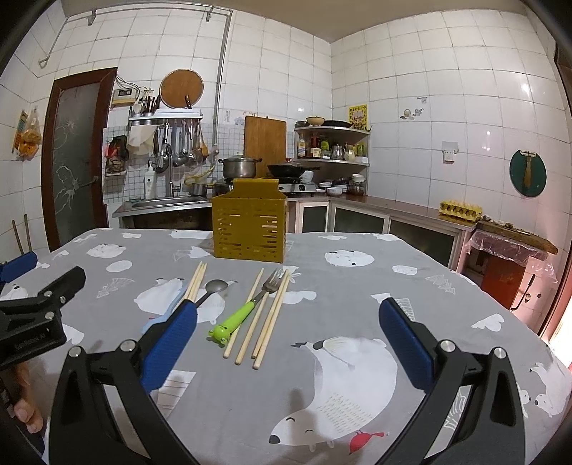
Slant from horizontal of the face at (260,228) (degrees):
90°
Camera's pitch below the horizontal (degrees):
16°
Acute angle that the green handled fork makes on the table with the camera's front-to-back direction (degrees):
20°
